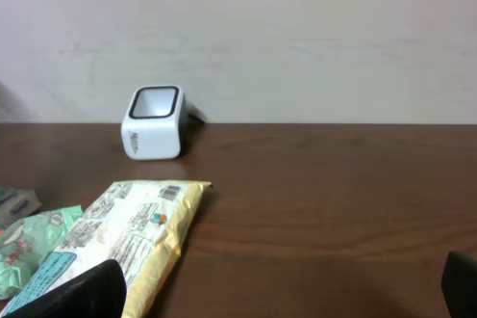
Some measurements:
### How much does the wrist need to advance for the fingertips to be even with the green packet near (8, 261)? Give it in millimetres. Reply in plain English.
Counting only the direction the gripper points, the green packet near (8, 261) is ahead of the jaw tips by 142 mm.

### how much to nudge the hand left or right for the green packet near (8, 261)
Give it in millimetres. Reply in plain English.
Lining my fingers up with the green packet near (8, 261) takes a sideways move of 240 mm left.

